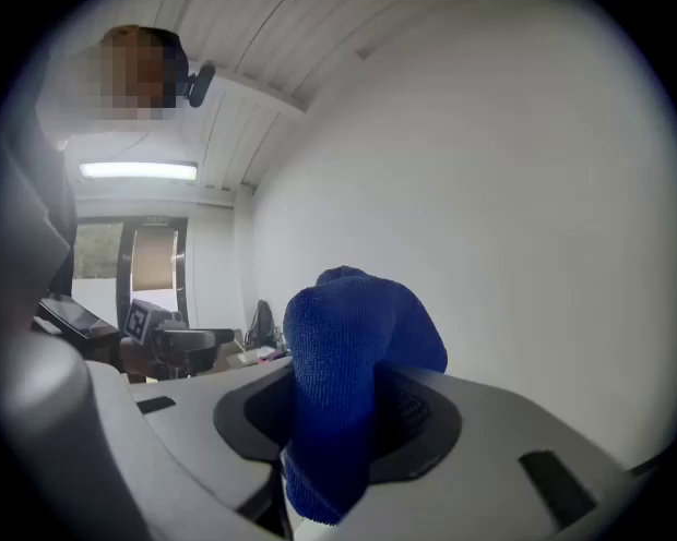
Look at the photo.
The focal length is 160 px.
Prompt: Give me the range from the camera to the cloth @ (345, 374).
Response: 68 mm

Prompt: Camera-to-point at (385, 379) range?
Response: 71 mm

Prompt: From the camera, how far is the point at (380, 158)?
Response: 606 mm

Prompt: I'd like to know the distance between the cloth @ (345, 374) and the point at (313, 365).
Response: 15 mm

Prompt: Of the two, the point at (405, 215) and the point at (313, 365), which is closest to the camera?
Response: the point at (313, 365)

